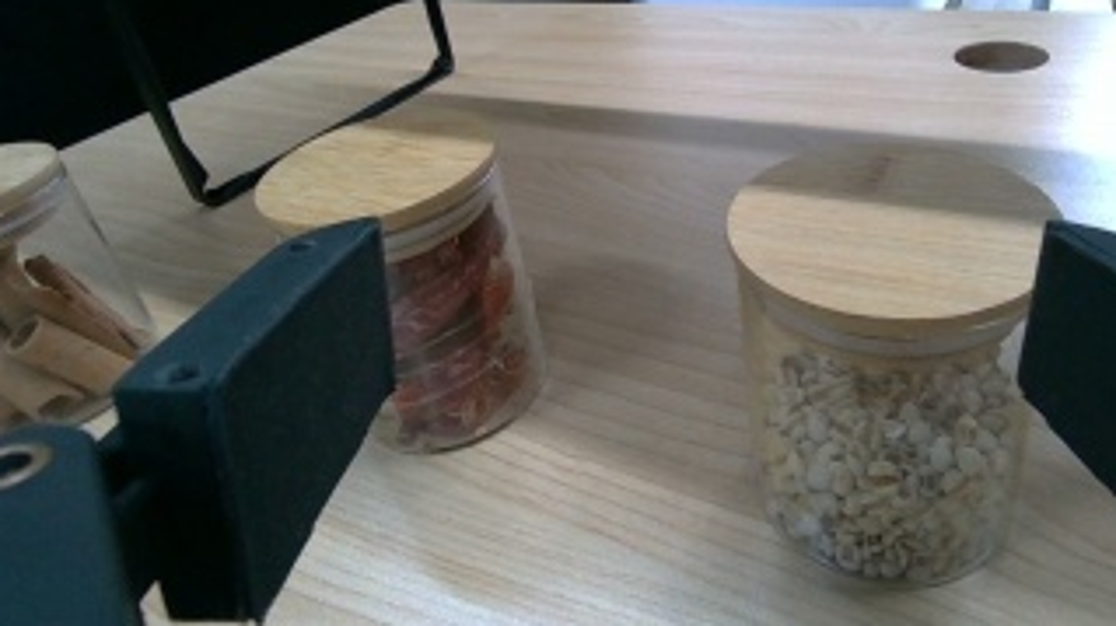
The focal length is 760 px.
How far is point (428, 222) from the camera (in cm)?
19.7
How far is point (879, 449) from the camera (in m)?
0.16
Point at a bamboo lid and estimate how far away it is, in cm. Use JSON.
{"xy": [890, 239], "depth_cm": 15.3}
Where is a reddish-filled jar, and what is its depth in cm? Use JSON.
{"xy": [425, 302], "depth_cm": 20.8}
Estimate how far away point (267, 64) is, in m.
0.62
